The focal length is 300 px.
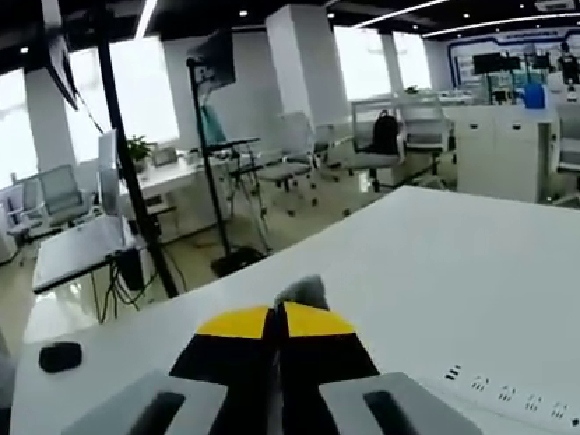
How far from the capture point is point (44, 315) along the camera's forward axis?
1.67 meters

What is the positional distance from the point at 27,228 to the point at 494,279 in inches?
168.64

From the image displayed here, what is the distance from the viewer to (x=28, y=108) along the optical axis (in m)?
2.92

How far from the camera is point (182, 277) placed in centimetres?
211.9

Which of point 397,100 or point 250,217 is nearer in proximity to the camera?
point 397,100

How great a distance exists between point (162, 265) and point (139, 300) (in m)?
1.25

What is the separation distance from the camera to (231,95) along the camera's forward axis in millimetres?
4472

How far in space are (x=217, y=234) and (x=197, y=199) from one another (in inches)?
16.68

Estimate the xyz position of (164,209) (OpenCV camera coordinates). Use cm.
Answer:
(-168.6, -8.0, 373.8)

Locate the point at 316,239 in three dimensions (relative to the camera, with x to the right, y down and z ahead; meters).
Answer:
(0.067, 0.056, 0.739)

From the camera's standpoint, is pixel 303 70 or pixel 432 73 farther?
pixel 432 73

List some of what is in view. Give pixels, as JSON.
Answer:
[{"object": "white power strip", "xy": [510, 399]}]

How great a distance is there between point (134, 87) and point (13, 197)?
2603 millimetres

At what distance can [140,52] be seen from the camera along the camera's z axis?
365.9cm

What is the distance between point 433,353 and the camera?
34.2cm

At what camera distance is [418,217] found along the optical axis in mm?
728

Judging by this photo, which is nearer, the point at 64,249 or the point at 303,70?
the point at 64,249

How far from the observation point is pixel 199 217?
9.784 feet
